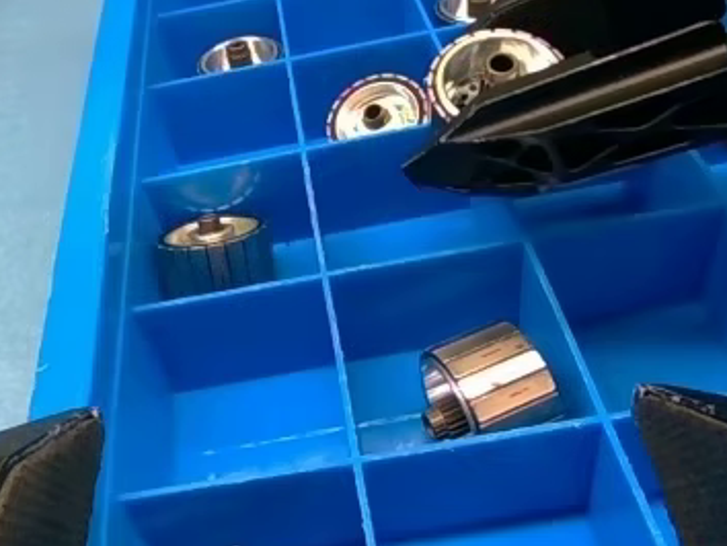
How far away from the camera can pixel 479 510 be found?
178mm

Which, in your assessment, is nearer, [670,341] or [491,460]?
[491,460]

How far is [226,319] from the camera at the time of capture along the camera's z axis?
20.6 centimetres

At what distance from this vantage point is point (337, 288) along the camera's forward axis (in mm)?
204

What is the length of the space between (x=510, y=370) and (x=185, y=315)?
0.266ft

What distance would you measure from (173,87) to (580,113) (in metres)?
0.143

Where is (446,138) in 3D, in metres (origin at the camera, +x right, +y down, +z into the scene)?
(0.020, -0.032, 0.201)

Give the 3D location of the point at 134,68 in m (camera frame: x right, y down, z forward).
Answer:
(-0.073, -0.065, 0.256)

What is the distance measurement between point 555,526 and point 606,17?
134 millimetres

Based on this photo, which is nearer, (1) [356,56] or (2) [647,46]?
(2) [647,46]

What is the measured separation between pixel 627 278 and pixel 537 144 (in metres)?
0.047

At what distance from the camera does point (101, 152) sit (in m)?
0.215

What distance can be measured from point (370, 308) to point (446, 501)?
55 millimetres

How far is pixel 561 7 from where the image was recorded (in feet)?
0.748

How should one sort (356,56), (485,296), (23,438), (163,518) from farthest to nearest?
(356,56) → (485,296) → (163,518) → (23,438)

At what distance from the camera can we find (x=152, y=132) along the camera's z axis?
0.851 feet

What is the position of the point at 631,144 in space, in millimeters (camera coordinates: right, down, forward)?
(60, -29, 189)

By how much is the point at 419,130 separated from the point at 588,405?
101 mm

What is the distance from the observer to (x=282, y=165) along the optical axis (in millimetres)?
238

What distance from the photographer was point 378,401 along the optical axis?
0.692ft

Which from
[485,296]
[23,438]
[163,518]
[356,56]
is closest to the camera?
[23,438]

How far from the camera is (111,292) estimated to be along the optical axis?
7.30 inches

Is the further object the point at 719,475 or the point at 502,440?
the point at 502,440
